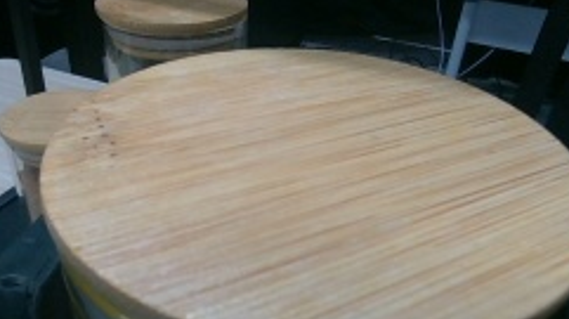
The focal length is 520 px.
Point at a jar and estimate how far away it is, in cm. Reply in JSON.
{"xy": [168, 20], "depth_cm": 20.3}
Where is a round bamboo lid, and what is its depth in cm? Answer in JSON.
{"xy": [29, 119], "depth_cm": 26.9}
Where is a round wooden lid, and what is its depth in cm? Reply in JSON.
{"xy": [322, 218], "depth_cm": 6.0}
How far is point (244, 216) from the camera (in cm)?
6.0
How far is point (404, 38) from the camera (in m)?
2.095
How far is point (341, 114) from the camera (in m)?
0.080
